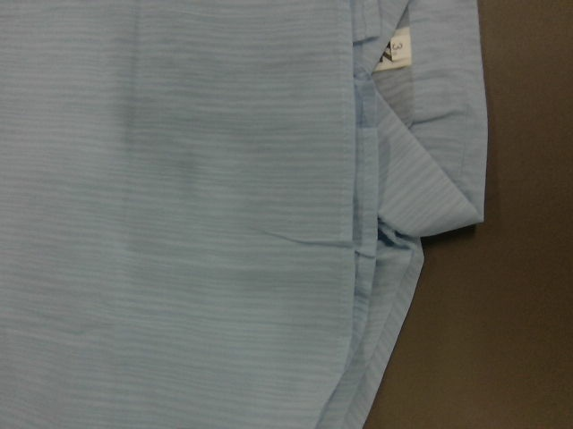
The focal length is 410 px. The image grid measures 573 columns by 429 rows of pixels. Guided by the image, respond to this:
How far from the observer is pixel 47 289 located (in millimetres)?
287

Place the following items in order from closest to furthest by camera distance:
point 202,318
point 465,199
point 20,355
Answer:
point 465,199, point 202,318, point 20,355

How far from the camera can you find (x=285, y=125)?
0.265 metres

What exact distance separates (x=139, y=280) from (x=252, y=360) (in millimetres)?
92

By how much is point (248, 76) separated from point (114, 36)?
10.3 centimetres

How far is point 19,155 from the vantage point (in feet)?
0.976

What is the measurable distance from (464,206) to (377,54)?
10.9 centimetres

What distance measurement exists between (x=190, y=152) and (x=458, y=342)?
206 mm

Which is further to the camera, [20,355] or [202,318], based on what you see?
[20,355]

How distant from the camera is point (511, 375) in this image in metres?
0.238

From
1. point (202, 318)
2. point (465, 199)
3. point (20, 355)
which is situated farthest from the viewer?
point (20, 355)

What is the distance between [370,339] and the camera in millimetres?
251

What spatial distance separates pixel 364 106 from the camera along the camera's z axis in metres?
0.257

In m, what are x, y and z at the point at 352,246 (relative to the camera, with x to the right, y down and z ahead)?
(0.040, 0.020, 0.253)

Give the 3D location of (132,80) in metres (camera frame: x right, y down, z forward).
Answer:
(-0.107, -0.092, 0.286)

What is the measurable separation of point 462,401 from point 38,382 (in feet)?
0.908

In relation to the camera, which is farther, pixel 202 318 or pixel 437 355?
pixel 202 318

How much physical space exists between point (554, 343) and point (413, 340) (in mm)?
78

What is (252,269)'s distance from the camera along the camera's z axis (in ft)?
0.866

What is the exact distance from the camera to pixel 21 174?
29.6cm

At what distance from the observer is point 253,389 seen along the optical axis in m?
0.260

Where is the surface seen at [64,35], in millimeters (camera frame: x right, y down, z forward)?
(-160, -128, 296)

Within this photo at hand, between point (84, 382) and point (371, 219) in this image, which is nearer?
point (371, 219)
